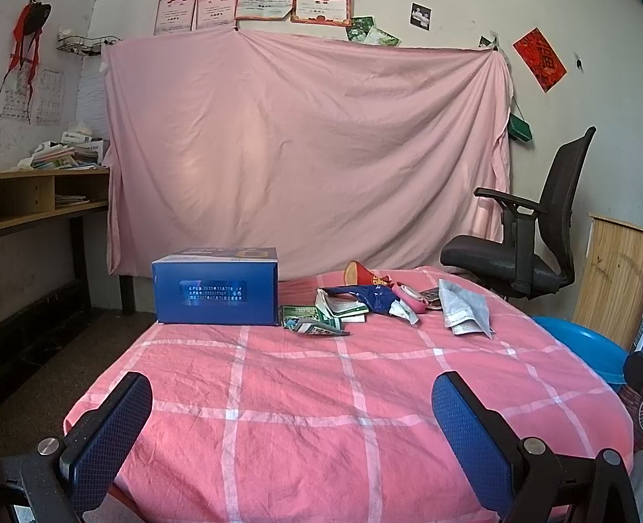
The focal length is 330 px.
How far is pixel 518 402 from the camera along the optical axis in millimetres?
247

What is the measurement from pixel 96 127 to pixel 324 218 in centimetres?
113.1

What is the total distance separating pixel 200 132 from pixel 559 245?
141.3 centimetres

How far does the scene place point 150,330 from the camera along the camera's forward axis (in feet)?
1.11

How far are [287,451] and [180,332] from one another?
0.602 ft

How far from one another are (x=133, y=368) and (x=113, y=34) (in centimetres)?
170.0

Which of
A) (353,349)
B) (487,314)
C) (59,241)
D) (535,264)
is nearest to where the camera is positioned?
(353,349)

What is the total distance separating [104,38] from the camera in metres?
1.00

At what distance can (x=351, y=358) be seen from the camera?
0.32 meters

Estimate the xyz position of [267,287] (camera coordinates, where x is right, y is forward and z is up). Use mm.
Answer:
(-59, 351, -27)

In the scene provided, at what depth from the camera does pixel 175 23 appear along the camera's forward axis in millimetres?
1120

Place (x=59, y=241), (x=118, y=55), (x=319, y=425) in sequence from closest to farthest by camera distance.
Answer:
(x=319, y=425) → (x=118, y=55) → (x=59, y=241)

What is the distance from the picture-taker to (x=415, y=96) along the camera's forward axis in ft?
4.22

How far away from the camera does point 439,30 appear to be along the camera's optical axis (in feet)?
4.06

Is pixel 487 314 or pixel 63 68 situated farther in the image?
pixel 63 68

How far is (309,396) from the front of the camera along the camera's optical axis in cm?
24.7

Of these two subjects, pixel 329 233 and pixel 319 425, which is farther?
pixel 329 233

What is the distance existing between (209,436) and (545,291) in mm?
999

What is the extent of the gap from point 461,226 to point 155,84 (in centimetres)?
149.5

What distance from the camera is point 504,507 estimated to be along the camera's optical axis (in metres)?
0.05

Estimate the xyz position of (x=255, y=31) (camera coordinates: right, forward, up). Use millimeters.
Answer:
(-262, 1171, 1022)

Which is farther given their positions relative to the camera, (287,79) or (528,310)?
(528,310)

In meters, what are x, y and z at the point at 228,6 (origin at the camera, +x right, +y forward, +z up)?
(-0.387, 1.131, 1.184)
